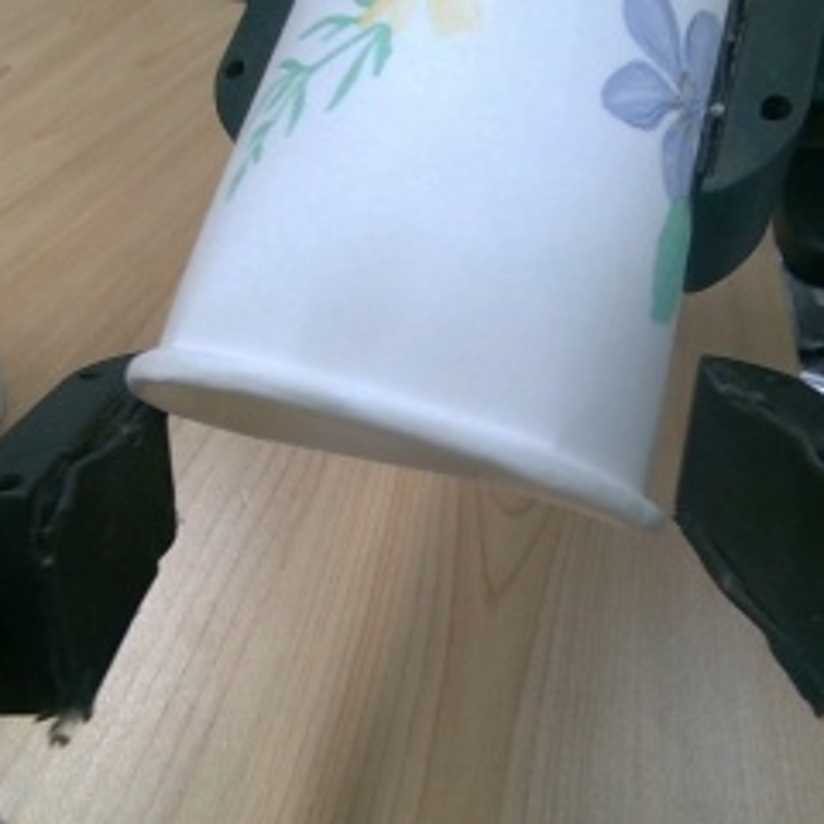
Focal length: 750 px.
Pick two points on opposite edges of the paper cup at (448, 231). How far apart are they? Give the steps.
Actual size ≈ 5.7 cm
Edges: (215, 201), (682, 262)
Size in pixels = √((682 − 215)² + (262 − 201)²) = 471 px
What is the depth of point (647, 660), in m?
0.193
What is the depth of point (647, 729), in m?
0.180
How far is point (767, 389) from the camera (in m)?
0.094
